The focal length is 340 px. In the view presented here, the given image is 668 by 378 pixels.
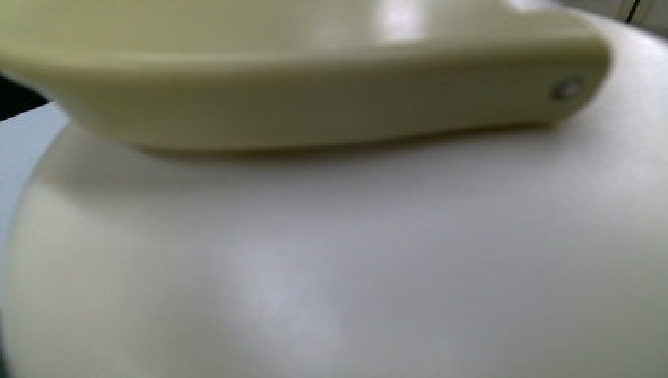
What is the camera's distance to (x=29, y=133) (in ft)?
0.965

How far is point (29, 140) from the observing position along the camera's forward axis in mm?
284

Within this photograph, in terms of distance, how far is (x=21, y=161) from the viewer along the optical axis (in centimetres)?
25.9

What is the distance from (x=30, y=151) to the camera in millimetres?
269

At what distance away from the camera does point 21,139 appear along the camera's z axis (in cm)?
28.7
